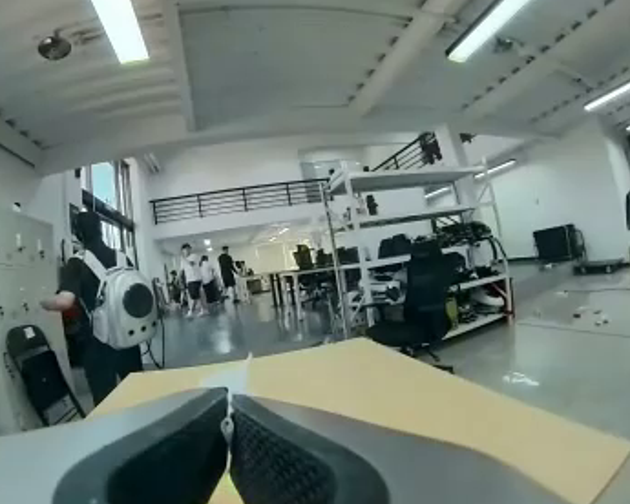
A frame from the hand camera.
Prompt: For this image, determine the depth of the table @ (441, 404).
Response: Depth: 579 mm.

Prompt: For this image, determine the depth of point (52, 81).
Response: Depth: 1317 mm.

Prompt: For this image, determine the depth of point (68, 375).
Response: Depth: 1672 mm.

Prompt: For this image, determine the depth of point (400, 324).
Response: Depth: 2296 mm.

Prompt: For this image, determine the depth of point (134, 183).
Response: Depth: 3912 mm.

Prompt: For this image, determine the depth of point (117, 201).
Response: Depth: 3864 mm.

